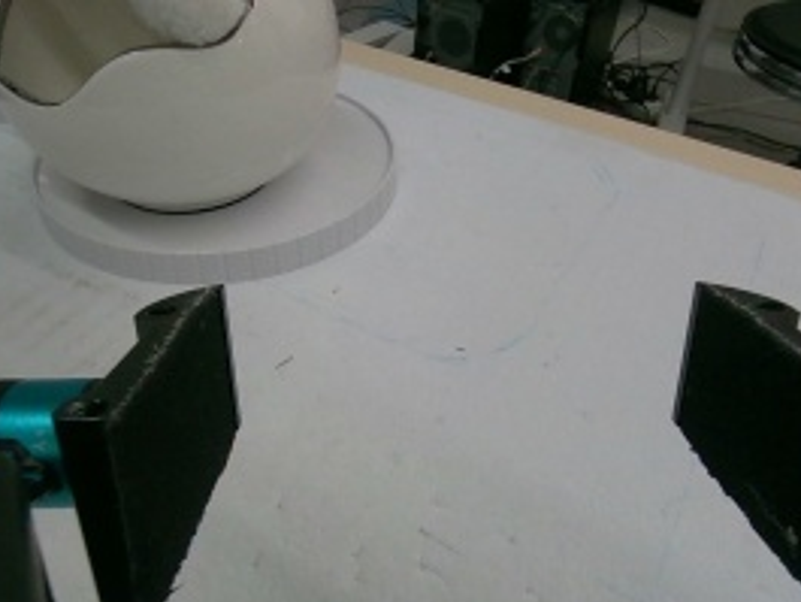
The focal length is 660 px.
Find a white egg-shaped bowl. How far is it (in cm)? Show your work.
Location: (188, 122)
Edges: (44, 157), (336, 76)
Span in the image = √((336 - 44)² + (157 - 76)²) = 303 px
Physical span ≈ 11.4 cm
Depth = focal length · physical span / span in the image = 660 · 11.4 / 303 = 24.8 cm
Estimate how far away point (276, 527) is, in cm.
19.1
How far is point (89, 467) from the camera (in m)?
0.073
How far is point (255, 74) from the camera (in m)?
0.225
